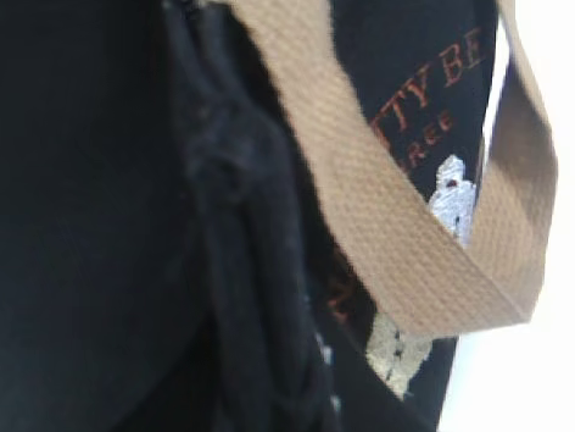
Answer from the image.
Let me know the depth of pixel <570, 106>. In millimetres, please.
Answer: The distance from the camera to pixel <570, 106> is 280 mm.
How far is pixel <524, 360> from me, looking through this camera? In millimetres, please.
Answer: Pixel <524, 360> is at a depth of 220 mm.
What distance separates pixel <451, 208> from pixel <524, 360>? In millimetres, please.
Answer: A straight line from pixel <451, 208> to pixel <524, 360> would be 73 mm long.
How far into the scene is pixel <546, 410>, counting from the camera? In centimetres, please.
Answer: Relative to the camera, pixel <546, 410> sits at a depth of 21 cm.
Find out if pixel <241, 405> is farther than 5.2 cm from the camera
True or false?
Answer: True
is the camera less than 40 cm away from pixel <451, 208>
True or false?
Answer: True
